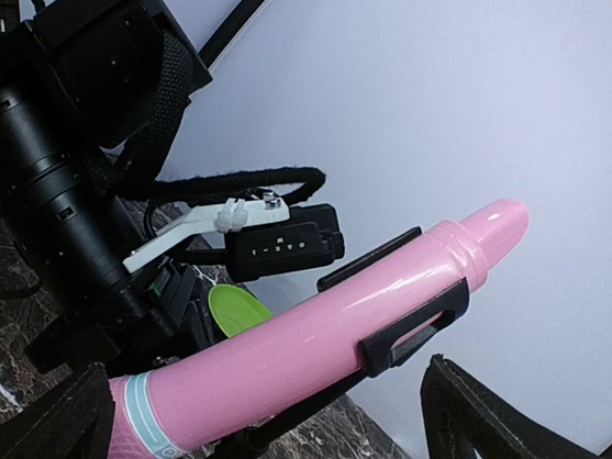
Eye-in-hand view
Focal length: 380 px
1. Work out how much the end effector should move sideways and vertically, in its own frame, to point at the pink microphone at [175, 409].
left by 3.1 centimeters and down by 2.4 centimeters
